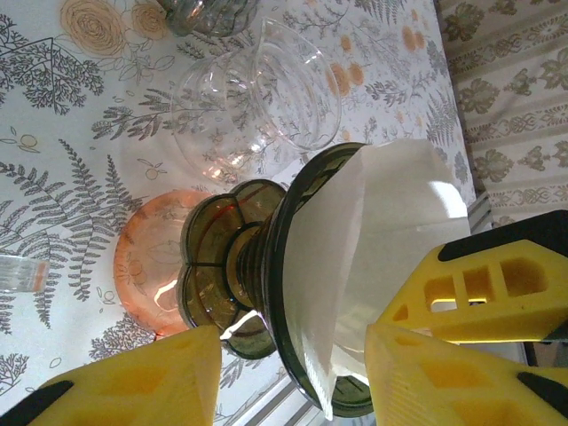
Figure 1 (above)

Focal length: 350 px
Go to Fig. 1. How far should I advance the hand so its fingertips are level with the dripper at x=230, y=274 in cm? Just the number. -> 7.7
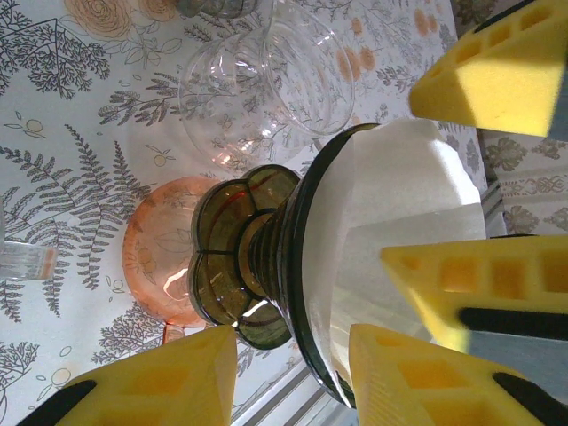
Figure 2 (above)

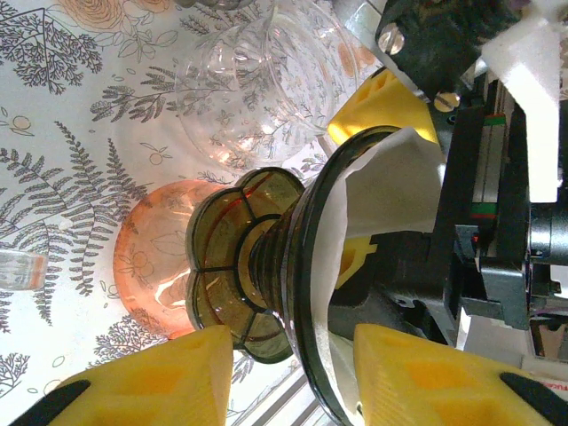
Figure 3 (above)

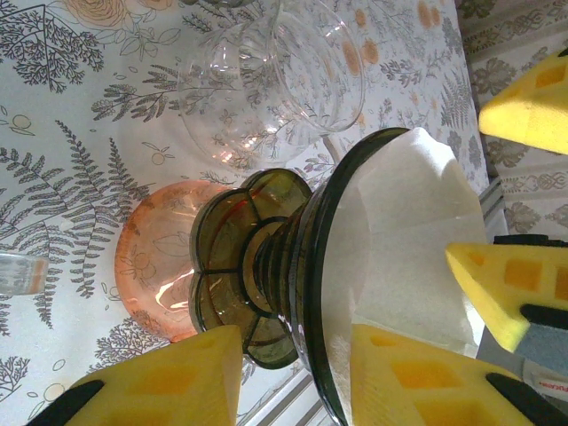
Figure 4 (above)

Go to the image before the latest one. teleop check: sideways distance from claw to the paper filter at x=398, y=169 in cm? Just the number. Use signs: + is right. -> 3.5
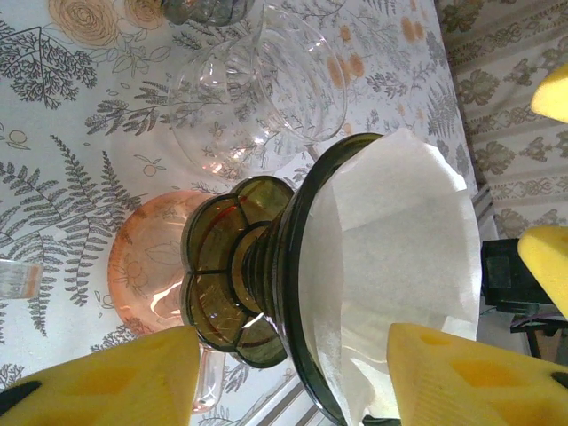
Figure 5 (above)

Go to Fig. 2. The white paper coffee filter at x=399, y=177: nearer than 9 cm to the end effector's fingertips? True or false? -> true
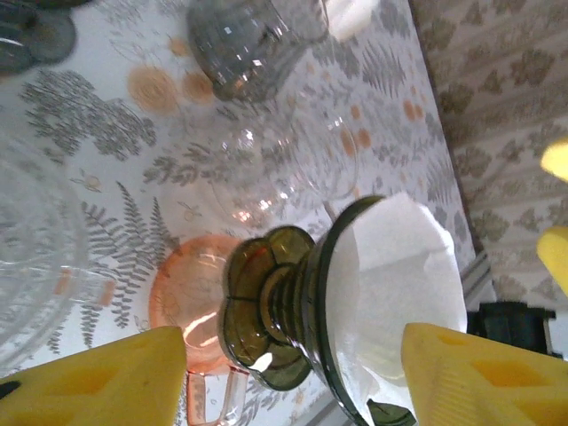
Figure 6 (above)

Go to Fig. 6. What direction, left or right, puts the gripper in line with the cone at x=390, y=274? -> right
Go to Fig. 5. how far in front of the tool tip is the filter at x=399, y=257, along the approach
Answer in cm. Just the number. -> 3.9
